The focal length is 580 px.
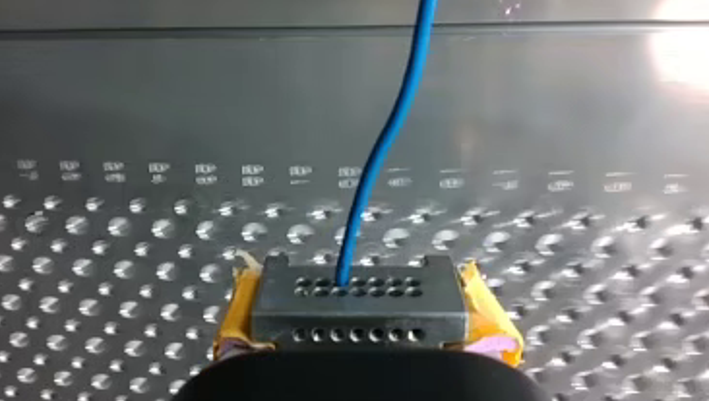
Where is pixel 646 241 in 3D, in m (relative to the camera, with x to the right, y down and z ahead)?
(0.110, 0.015, 0.222)

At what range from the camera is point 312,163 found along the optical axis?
0.759 feet

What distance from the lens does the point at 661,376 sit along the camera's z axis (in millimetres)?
239

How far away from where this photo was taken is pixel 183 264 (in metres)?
0.254

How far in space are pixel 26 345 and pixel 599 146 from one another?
0.890ft

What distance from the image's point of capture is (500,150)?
219mm

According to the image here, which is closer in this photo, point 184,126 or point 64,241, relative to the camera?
point 184,126

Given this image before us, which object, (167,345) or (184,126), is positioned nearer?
(184,126)

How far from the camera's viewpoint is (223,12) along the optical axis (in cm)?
21.8

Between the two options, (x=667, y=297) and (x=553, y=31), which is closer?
(x=553, y=31)

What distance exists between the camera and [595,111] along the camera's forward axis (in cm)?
21.0

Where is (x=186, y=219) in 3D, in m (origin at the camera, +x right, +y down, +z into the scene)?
(-0.071, 0.008, 0.247)

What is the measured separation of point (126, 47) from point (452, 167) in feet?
0.441

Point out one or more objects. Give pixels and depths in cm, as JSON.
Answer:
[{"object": "bright glare", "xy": [704, 31], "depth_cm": 19.7}]

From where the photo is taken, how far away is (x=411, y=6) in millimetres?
208

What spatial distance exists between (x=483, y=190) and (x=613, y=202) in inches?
1.86

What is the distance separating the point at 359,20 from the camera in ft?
0.694

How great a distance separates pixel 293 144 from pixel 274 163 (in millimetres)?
12
